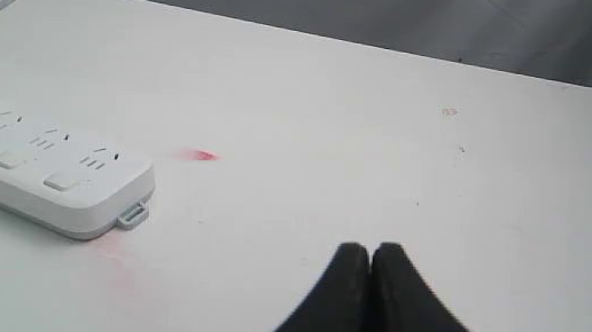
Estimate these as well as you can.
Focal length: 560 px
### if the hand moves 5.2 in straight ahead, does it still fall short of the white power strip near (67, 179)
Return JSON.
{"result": true}

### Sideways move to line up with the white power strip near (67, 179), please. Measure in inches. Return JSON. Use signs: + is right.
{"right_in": -7.3}

